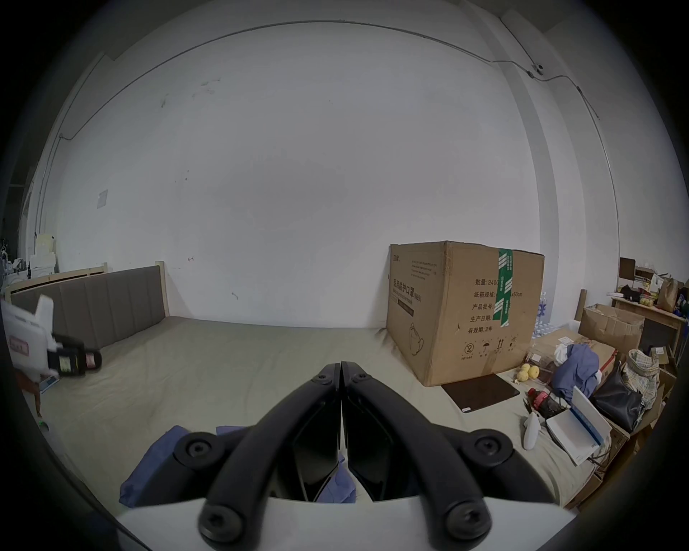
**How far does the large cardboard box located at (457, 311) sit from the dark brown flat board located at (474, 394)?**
Around 0.303 meters

